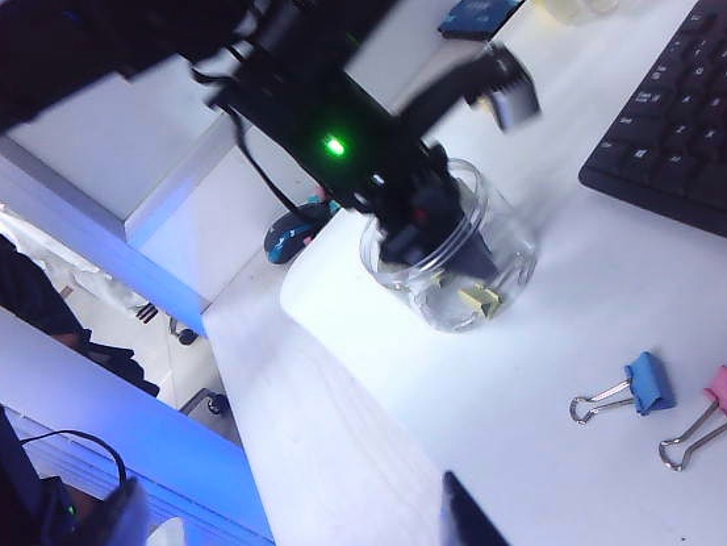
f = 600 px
From the camera's view, would pushing the stray teal binder clip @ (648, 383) on its left side make it slide toward the jar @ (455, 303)?
=> No
From the camera, which is not to the right of the other, the jar or the stray teal binder clip?
=> The jar
